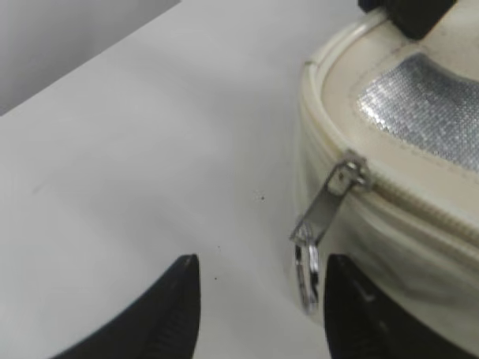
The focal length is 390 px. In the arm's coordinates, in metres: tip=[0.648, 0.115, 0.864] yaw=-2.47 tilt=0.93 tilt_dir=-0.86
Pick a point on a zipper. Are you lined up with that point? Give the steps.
Zipper: at (430, 211)
Going straight down, the gripper lands at: (267, 338)
Offset right in the image ≈ 0.040 m
Offset up in the image ≈ 0.002 m
Image right, in the arm's axes = (cos(yaw), sin(yaw)) = (cos(-2.47), sin(-2.47)) = (-0.783, -0.622)
Image up, in the arm's axes = (-sin(yaw), cos(yaw)) = (0.622, -0.783)
Move = offset right × image right + offset up × image up = 0.040 × (-0.783, -0.622) + 0.002 × (0.622, -0.783) = (-0.030, -0.026) m
Goal = tip + move = (0.648, 0.115) + (-0.030, -0.026) = (0.618, 0.089) m
Length of the move = √((-0.030)² + (-0.026)²) = 0.040 m
Lined up (within 0.02 m)? 0.040 ≥ 0.02, so no
